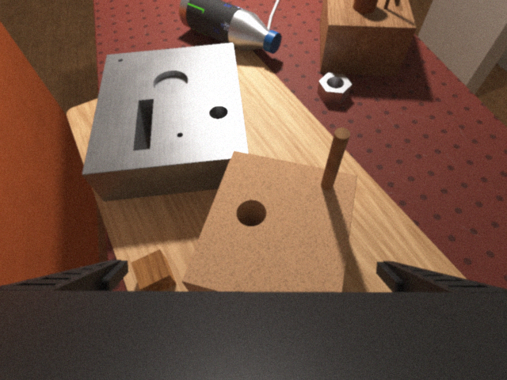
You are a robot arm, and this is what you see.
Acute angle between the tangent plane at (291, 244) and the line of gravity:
90 deg
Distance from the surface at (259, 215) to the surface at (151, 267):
11.1 centimeters
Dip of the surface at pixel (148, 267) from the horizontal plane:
0 deg
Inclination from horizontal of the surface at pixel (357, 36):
90 deg
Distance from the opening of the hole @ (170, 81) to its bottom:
0.7 centimeters
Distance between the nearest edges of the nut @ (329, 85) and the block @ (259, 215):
17.4 centimeters
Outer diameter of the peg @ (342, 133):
1.1 centimeters
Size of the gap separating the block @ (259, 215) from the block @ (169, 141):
0.9 centimeters
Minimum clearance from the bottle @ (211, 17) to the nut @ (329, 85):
9.1 centimeters
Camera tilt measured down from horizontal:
57 deg
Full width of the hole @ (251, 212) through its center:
2.5 centimeters
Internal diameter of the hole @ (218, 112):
2.2 centimeters
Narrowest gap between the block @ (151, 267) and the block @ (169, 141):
8.0 centimeters
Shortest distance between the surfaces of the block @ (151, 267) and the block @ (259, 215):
2.9 centimeters
